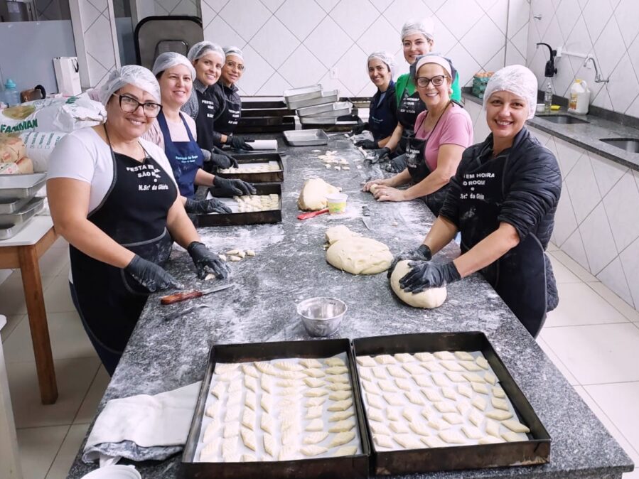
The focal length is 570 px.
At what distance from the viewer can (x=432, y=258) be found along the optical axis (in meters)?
2.16

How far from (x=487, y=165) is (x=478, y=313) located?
1.76 ft

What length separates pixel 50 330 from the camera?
347 cm

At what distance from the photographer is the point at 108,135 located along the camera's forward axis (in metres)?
2.05

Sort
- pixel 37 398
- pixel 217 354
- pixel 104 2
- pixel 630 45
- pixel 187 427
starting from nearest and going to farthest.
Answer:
1. pixel 187 427
2. pixel 217 354
3. pixel 37 398
4. pixel 630 45
5. pixel 104 2

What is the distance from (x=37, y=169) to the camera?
3767 mm

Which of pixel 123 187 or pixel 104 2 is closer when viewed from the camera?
pixel 123 187

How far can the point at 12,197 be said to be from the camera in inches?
104

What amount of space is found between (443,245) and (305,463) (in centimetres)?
126

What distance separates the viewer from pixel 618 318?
3.35 m

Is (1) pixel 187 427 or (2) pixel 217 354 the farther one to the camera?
(2) pixel 217 354

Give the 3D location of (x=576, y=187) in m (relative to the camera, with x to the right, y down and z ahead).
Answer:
(1.88, -0.38, 4.08)

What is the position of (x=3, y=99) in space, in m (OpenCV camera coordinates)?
(-2.29, -1.01, 4.27)

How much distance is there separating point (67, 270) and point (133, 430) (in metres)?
3.43

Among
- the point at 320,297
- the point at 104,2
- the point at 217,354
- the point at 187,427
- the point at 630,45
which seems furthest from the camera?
the point at 104,2

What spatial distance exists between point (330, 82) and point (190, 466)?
209 inches

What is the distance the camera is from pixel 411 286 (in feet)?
5.76

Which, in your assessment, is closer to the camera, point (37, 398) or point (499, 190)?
point (499, 190)

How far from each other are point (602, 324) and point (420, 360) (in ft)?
7.54

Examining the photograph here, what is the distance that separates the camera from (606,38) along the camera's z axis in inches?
178

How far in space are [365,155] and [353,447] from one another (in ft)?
9.44

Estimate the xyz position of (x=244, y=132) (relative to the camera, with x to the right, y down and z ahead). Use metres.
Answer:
(-0.62, -0.89, 4.77)

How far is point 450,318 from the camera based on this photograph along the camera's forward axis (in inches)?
67.4
